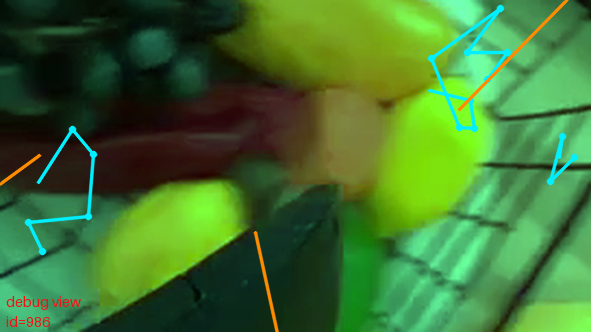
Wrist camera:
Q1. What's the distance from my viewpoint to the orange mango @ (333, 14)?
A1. It's about 10.6 inches away.

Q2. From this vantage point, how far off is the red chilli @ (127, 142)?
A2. Roughly 11.2 inches.

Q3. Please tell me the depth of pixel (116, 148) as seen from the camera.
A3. That's 11.2 inches.

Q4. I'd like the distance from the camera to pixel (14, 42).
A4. Roughly 9.4 inches.

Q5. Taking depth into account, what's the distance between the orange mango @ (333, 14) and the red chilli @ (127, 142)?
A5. About 3.6 inches apart.

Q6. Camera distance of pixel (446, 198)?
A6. Somewhere near 10.9 inches.

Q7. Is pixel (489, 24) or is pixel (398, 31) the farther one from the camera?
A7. Looks like pixel (489, 24).

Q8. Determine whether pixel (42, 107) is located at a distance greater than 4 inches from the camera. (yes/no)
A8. yes

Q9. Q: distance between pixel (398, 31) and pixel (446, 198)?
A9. About 2.7 inches, straight-line.

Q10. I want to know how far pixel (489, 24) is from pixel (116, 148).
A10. The distance is about 6.9 inches.

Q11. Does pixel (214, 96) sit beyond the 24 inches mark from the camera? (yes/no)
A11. no

